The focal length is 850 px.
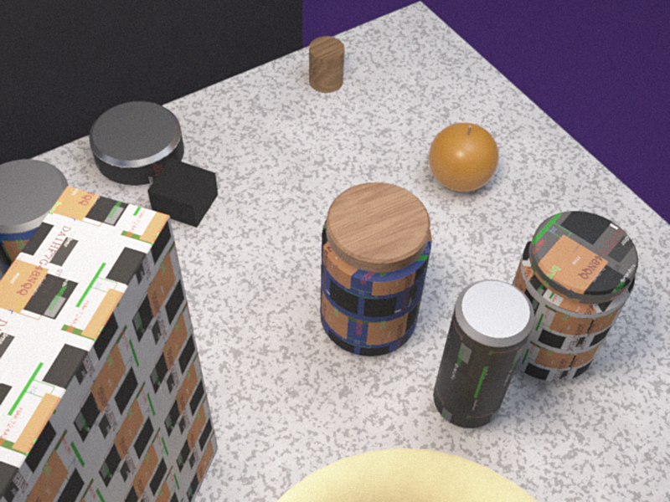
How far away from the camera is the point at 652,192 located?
71.67 inches

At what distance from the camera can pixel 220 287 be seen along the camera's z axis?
2.396 feet

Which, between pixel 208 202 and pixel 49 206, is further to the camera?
pixel 208 202

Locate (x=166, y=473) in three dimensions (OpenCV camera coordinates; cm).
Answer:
(-10.6, 14.0, 53.2)

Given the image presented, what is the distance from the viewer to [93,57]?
1.119 meters

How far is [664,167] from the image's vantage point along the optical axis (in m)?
1.865

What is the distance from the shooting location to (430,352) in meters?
0.697

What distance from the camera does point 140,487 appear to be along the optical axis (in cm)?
49.1

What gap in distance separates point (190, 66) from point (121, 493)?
86.7 centimetres

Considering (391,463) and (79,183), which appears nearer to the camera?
(391,463)

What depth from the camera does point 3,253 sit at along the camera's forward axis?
2.136 feet

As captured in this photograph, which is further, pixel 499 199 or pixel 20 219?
pixel 499 199

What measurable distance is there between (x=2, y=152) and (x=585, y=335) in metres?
0.844

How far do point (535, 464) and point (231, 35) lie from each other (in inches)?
32.01

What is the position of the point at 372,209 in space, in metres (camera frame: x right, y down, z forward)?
(0.027, -0.030, 0.615)

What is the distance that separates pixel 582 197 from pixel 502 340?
11.81 inches

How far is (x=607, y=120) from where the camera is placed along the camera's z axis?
194.8cm

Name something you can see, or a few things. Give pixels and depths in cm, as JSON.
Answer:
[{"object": "jar", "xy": [373, 268], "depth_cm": 59.4}, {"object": "can", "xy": [481, 352], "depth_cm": 56.2}, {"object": "cylinder", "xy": [326, 64], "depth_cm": 84.8}]
